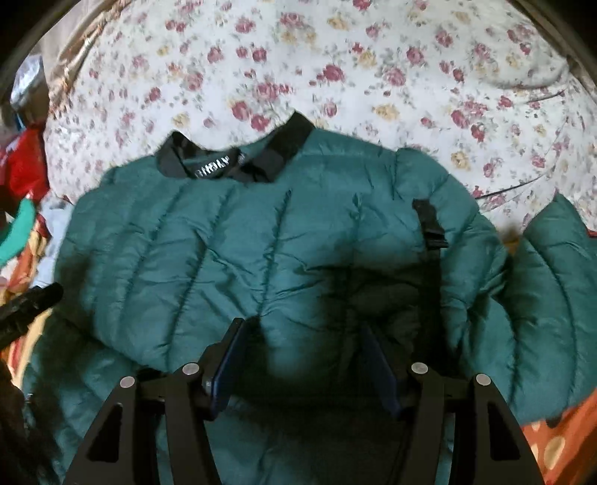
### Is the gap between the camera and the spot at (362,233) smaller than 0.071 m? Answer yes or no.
No

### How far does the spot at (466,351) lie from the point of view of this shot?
0.094 m

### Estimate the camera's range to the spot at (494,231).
0.148 m

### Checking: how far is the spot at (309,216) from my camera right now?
0.151 m

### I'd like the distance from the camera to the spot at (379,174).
0.165 m

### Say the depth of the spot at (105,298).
0.134 m

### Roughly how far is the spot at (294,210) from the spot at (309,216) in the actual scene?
0.011 m

